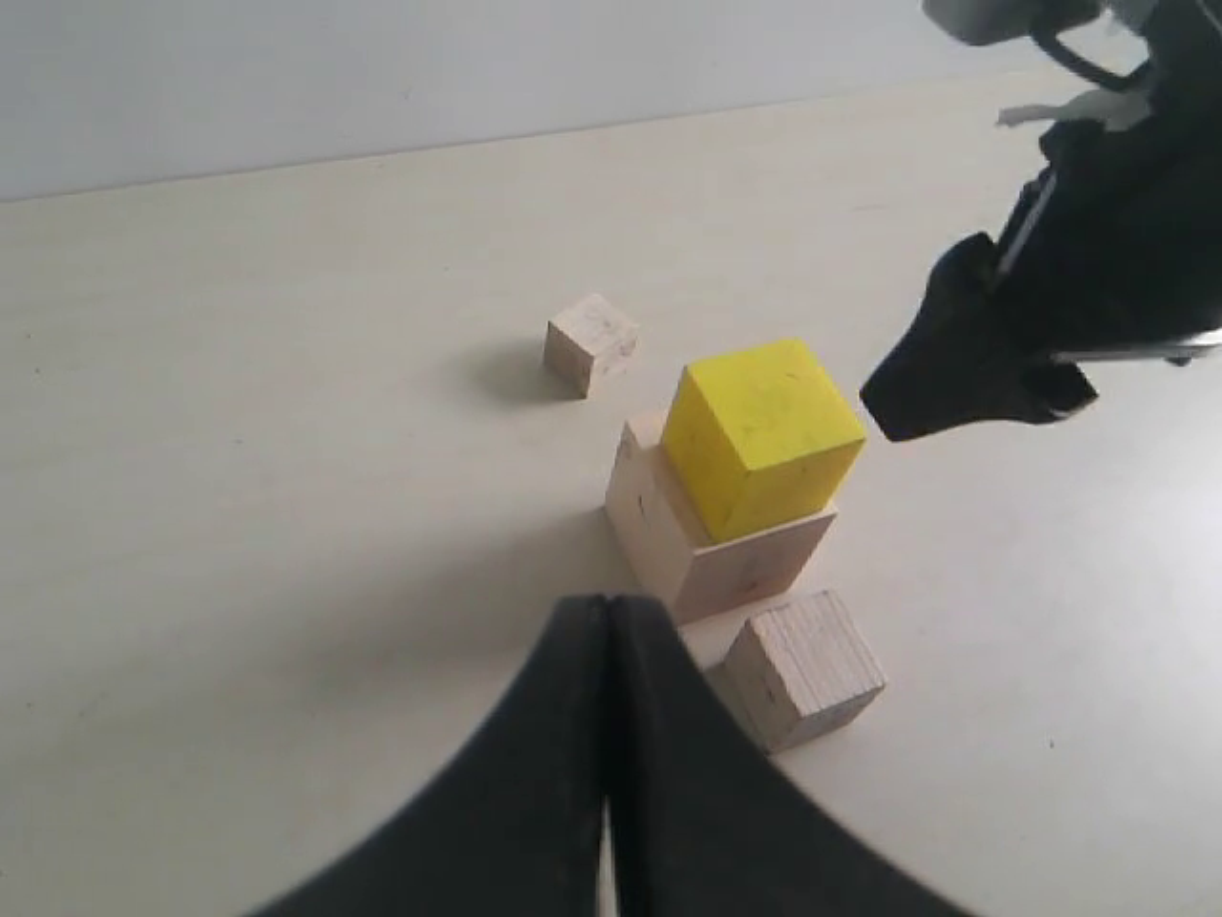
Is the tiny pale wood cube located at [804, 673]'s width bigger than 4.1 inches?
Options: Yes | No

No

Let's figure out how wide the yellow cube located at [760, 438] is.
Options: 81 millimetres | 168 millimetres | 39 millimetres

81 millimetres

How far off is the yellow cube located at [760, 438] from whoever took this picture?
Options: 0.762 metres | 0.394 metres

0.394 metres

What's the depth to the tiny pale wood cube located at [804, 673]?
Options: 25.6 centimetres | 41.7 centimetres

41.7 centimetres

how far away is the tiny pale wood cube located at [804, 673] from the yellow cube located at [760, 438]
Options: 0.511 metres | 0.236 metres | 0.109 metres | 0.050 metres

0.109 metres

